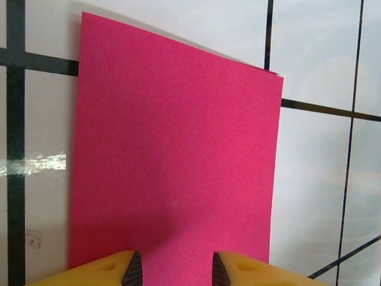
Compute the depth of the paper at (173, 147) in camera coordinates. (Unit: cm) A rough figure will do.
10
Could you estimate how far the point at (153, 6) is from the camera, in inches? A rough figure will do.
4
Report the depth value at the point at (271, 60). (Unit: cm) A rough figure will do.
14
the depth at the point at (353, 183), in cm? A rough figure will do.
21
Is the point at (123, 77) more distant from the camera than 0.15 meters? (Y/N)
N.
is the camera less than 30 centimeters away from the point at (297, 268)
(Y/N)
Y.
